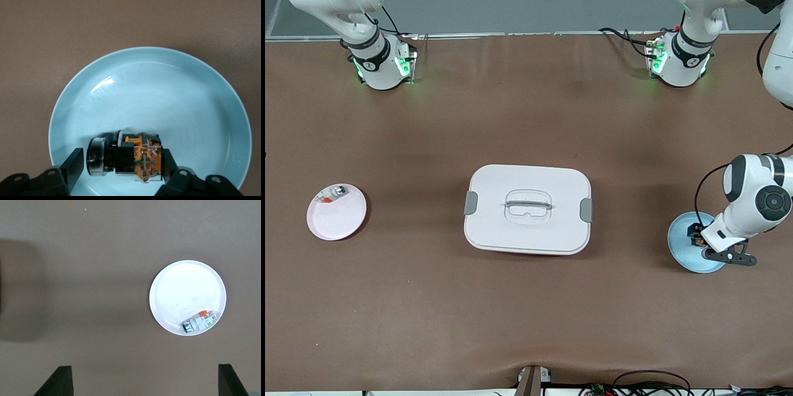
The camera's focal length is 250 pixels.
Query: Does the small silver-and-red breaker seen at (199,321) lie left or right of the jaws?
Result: Right
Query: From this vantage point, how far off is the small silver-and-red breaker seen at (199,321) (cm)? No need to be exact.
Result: 58 cm
